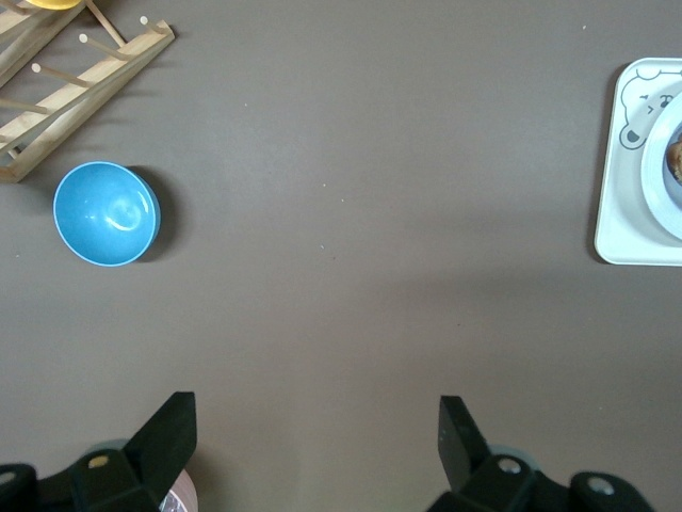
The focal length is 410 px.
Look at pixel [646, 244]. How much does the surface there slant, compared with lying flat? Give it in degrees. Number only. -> 2
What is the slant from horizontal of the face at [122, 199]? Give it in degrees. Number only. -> 10
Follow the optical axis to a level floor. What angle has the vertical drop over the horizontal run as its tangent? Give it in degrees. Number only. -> 80
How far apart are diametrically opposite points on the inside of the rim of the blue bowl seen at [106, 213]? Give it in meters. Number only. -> 0.127
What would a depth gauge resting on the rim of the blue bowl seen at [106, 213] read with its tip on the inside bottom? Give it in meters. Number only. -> 0.041
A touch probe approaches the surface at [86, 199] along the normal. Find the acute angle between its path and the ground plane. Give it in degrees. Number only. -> 43
